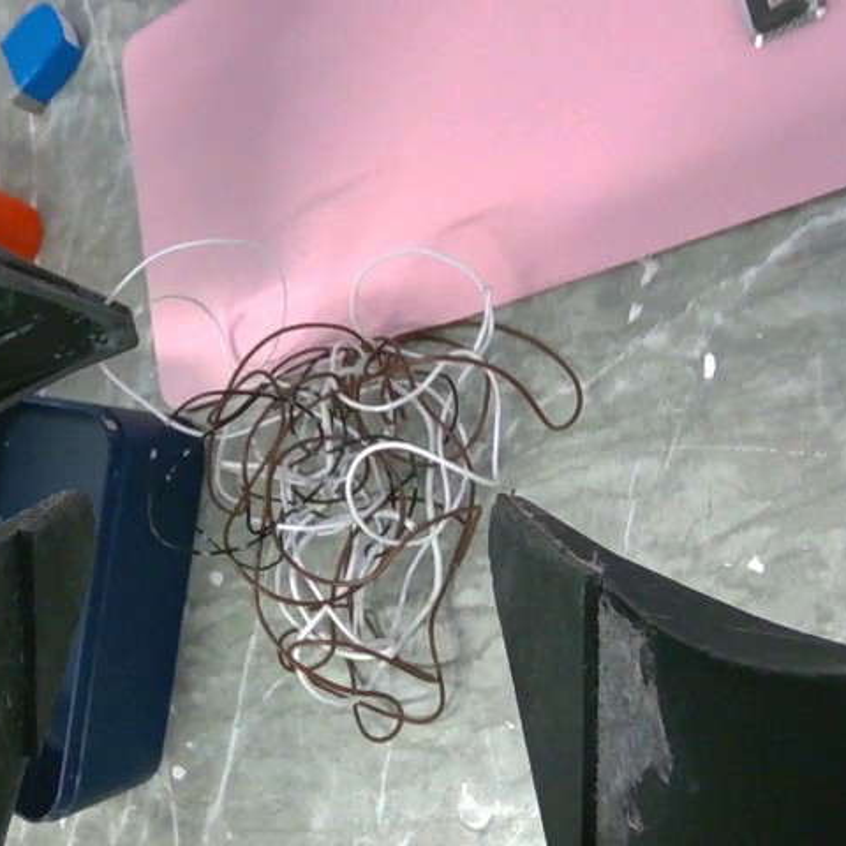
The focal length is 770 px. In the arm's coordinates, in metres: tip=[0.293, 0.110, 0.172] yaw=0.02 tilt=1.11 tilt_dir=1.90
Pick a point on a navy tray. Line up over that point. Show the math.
Navy tray: pixel (59, 448)
Where the gripper would land: (532, 525)
Offset right in the image: about -0.260 m
Offset up in the image: about 0.044 m
Image right, in the arm's axes = (cos(yaw), sin(yaw)) = (cos(0.02), sin(0.02)) = (1.000, 0.020)
Image up, in the arm's axes = (-sin(yaw), cos(yaw)) = (-0.020, 1.000)
Move = offset right * image right + offset up * image up = -0.260 * (1.000, 0.020) + 0.044 * (-0.020, 1.000) = (-0.261, 0.039) m
Target = tip + move = (0.293, 0.110) + (-0.261, 0.039) = (0.032, 0.149) m
Distance to move = sqrt((-0.261)^2 + 0.039^2) = 0.264 m
Lined up before moving (within 0.02 m)? 0.264 >= 0.02, so no
